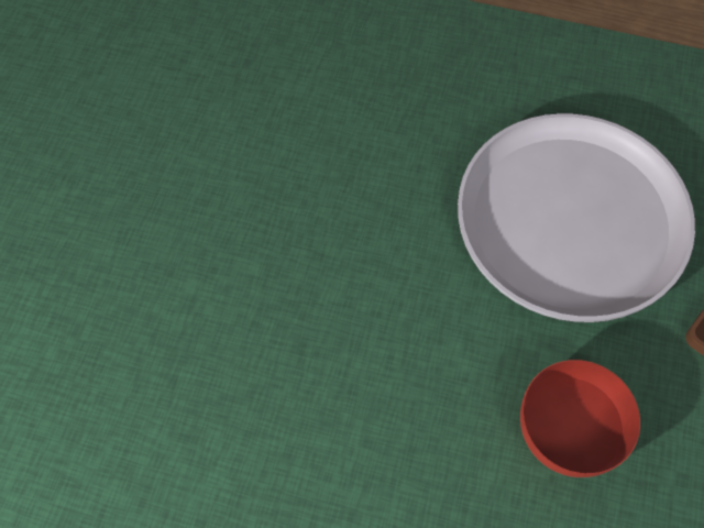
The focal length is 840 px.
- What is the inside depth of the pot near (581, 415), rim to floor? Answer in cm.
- 3.7 centimetres
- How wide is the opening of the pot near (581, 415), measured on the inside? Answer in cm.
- 10.9 centimetres
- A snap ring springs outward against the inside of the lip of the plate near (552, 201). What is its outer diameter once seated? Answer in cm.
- 24.7 centimetres
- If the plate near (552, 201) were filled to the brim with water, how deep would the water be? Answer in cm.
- 2.2 centimetres
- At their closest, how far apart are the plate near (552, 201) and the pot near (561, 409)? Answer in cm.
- 5.0 centimetres
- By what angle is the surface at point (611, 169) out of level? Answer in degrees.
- 0°
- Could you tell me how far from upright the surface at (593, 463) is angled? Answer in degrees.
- 90°
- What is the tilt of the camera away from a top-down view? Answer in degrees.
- 25°
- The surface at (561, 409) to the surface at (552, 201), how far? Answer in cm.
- 24.0 centimetres
